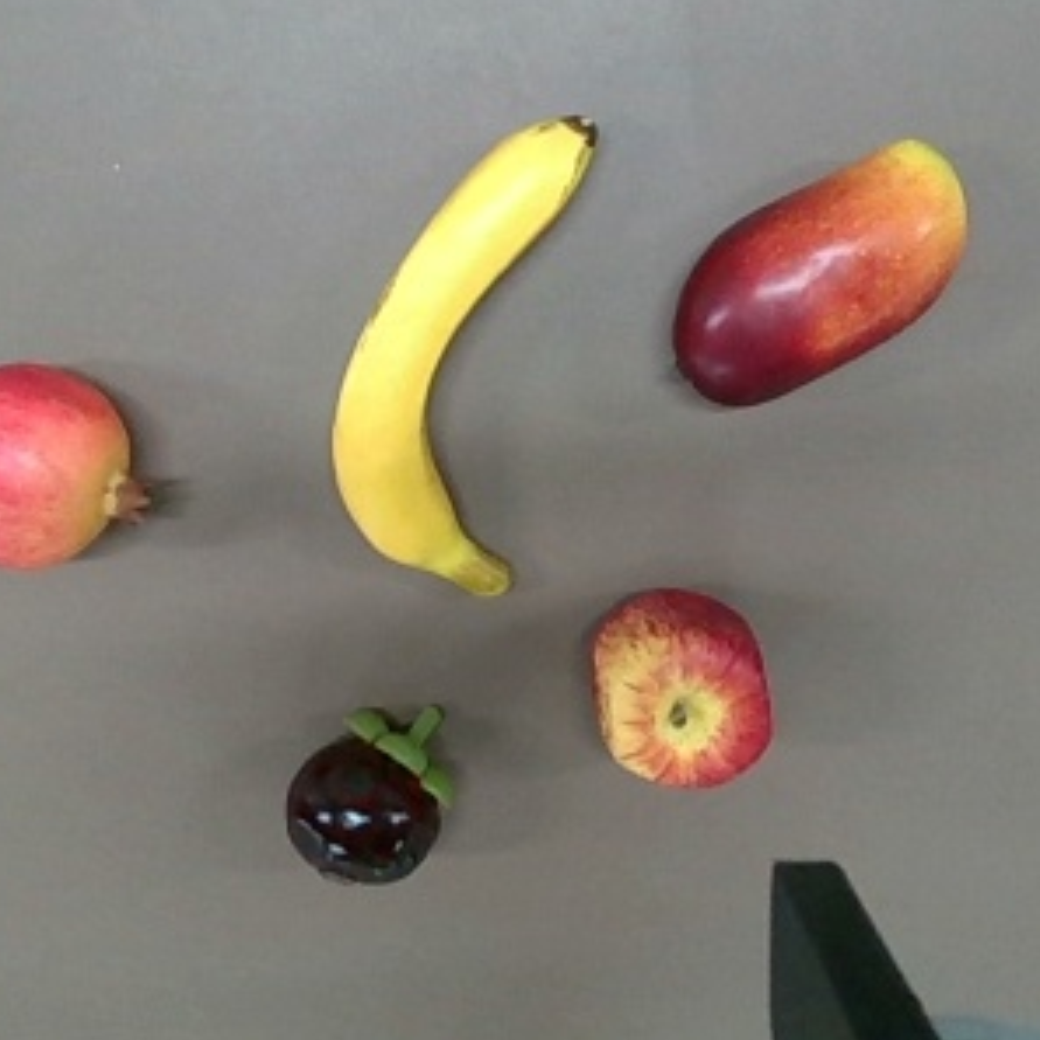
**Determine the physical width of the apple.**
Measured across, the apple comes to 0.062 metres.

**How long would a straight line from the apple at x=684, y=691 to the banana at x=428, y=355 be?**
Measured point to point, the apple and the banana are 0.155 metres apart.

